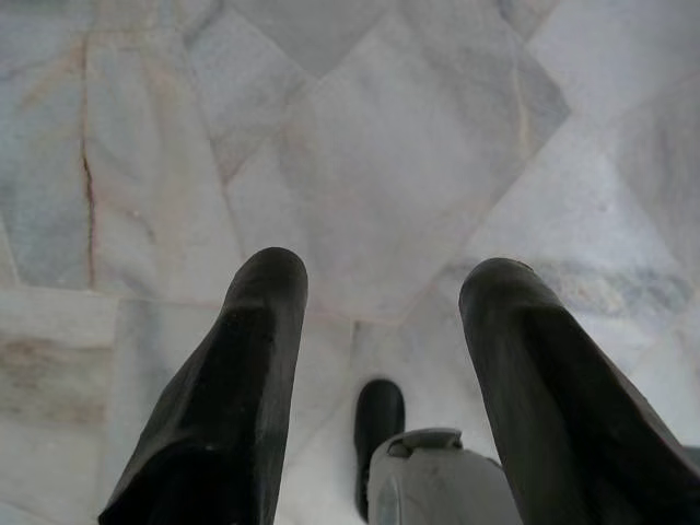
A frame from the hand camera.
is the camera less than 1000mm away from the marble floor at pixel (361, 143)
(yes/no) Yes
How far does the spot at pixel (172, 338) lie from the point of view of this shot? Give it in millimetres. Approx. 641mm
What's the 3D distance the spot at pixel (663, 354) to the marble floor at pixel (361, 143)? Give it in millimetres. Approx. 553mm
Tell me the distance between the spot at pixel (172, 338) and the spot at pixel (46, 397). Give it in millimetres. Approx. 194mm
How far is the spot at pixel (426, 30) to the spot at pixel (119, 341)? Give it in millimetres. Approx. 659mm
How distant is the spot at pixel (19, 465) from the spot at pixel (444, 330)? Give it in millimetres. Approx. 630mm
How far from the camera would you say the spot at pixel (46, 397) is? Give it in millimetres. Approx. 629mm
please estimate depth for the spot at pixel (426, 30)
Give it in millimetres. Approx. 690mm
